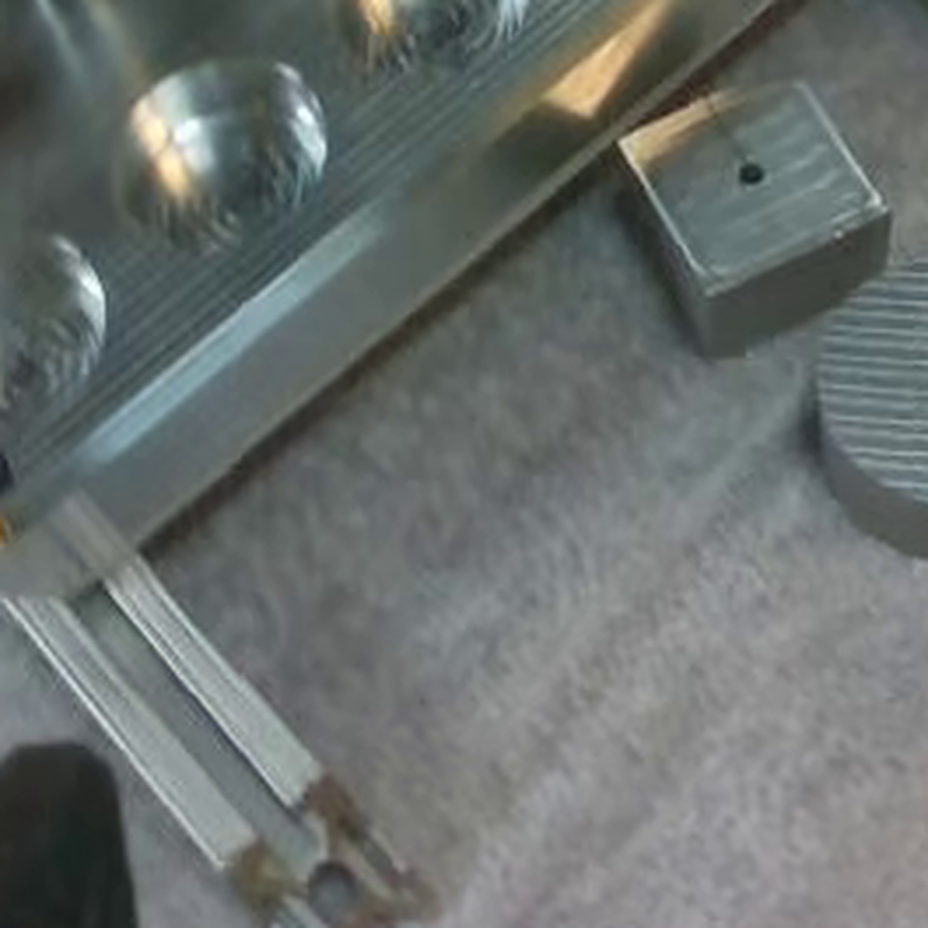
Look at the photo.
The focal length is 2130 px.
(1) Could you tell me the width of the square grey block (centimeters)?
Solution: 4.0 cm
(2) Report the depth value at the square grey block. I need it in centimeters.
Solution: 40.0 cm
